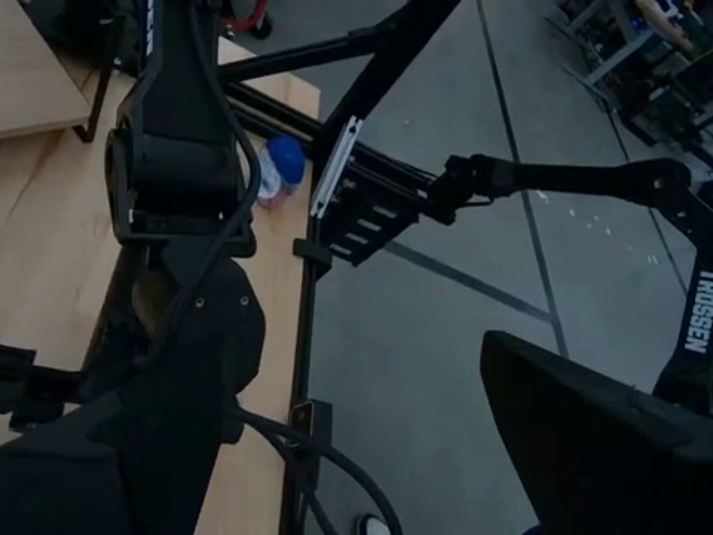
Prompt: which is nearer, the point at (x=37, y=51) or the point at (x=421, y=503)
Response: The point at (x=37, y=51).

Prompt: which is nearer, the point at (x=46, y=385) or the point at (x=657, y=366)
Response: The point at (x=46, y=385).

Prompt: which is nearer, the point at (x=609, y=133) or the point at (x=464, y=382)
Response: The point at (x=464, y=382).

